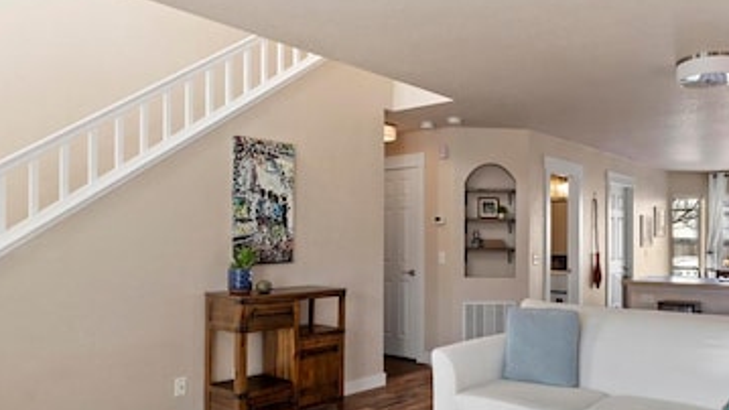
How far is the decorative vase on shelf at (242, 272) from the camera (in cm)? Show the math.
Opposite edges: (246, 244), (239, 293)
Physical span ≈ 31.3 cm
Apparent span = sqrt((246 - 239)^2 + (293 - 244)^2) = 49 px
Focal length ≈ 610 px
Distance from the camera = focal length * physical span / apparent span = 610 * 31.3 / 49 = 389.7 cm
